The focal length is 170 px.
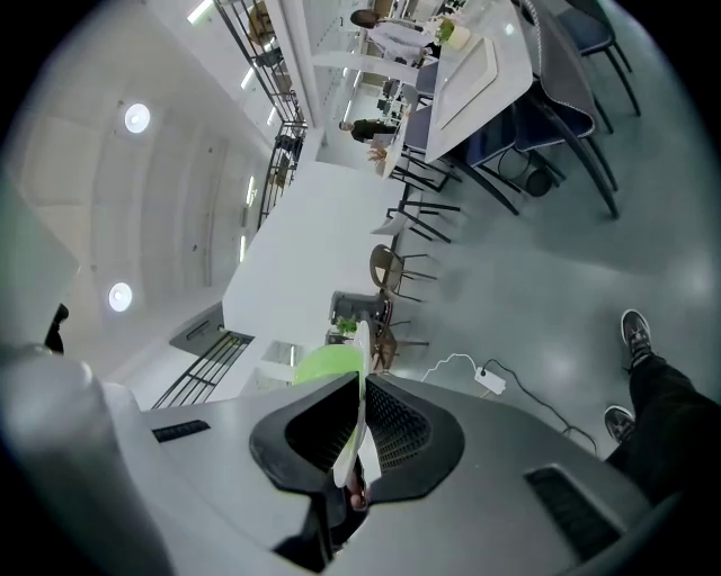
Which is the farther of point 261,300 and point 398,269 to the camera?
point 261,300

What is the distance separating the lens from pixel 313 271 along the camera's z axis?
10.543ft

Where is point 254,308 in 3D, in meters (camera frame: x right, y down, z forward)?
(-2.389, 0.377, 3.381)

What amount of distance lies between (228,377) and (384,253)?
130.02 inches

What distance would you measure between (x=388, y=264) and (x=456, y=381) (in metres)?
1.515

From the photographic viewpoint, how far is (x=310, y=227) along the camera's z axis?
3.001 meters

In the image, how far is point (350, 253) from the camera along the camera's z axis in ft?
10.361

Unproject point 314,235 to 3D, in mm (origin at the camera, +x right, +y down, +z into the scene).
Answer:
(-893, -1048, 3039)

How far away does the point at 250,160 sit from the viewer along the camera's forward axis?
203.06 inches

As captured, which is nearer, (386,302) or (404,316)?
(404,316)

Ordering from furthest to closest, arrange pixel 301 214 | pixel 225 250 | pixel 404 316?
pixel 225 250 > pixel 301 214 > pixel 404 316

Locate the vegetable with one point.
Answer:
[327, 366]

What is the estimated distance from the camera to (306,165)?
2.752 metres

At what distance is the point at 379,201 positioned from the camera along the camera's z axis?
296.8cm

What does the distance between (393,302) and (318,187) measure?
2530 mm

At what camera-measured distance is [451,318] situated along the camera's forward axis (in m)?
1.403

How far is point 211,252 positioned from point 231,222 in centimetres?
146.7

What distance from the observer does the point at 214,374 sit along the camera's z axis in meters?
2.443
